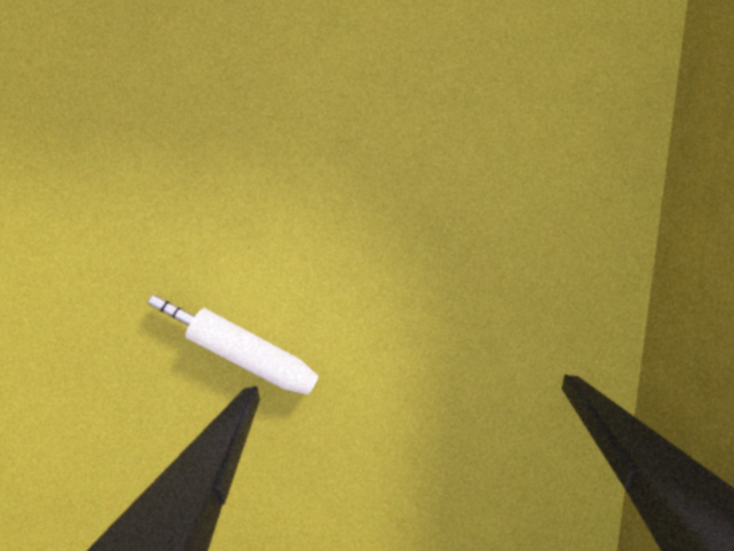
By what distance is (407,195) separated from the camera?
0.127 meters

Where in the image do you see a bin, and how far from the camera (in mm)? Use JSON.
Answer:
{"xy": [381, 257], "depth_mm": 128}

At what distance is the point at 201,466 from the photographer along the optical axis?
9.7cm

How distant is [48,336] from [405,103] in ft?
0.407

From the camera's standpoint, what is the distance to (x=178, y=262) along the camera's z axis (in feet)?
0.416

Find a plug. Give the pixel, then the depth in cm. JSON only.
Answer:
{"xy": [241, 347], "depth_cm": 12.0}

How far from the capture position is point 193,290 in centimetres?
12.8

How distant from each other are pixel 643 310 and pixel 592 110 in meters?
0.064

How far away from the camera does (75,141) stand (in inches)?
4.83

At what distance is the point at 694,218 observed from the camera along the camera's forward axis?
0.381ft

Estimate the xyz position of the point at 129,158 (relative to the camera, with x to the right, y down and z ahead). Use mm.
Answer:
(-67, -33, 124)

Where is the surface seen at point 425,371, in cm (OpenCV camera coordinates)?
(1.9, 3.0, 13.2)

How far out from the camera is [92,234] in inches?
4.93

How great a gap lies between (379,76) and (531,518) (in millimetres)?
147

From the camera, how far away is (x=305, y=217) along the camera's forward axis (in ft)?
0.415

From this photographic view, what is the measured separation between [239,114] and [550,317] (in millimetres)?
110
